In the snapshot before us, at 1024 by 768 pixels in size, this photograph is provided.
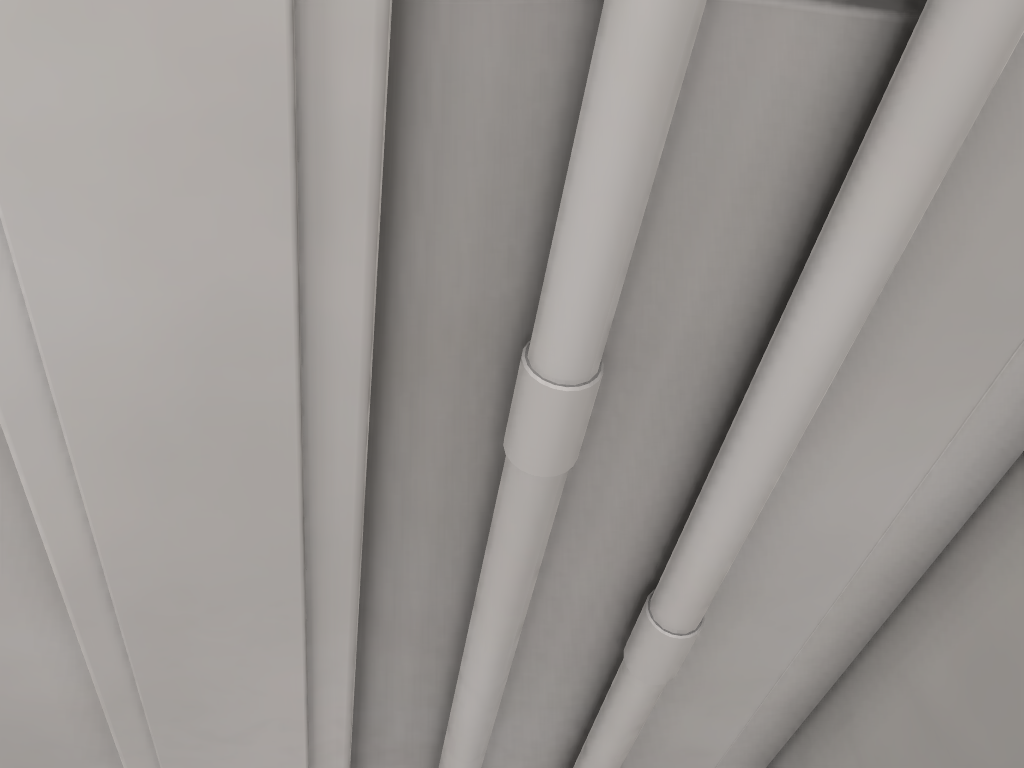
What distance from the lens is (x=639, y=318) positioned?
0.36m

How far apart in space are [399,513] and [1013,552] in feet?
0.95

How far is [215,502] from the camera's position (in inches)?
14.71

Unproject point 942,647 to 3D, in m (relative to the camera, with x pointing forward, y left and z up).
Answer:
(0.486, -0.224, -0.137)

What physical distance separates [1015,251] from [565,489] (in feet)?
0.69

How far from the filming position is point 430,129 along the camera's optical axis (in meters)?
0.30

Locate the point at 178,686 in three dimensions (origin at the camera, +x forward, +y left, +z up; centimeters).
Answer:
(48.0, 17.1, -15.5)

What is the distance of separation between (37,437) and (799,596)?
0.39 m

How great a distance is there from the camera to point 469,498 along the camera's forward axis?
438mm

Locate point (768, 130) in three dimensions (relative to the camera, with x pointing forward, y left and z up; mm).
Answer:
(306, -84, 83)

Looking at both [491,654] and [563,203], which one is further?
[491,654]

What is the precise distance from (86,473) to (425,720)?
1.061 ft

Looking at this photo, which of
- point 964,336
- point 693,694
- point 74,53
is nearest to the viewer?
point 74,53

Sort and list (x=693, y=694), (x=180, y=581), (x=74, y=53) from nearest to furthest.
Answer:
1. (x=74, y=53)
2. (x=180, y=581)
3. (x=693, y=694)

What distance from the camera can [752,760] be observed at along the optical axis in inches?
26.51

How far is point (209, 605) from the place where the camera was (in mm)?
427

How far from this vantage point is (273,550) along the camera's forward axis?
0.40m

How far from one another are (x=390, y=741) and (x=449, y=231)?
0.42m

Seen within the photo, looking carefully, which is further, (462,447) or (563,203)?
(462,447)

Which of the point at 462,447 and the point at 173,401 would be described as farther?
the point at 462,447

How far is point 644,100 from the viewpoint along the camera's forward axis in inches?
10.15

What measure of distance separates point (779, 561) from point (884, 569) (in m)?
0.06

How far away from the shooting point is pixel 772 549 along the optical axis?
481 mm
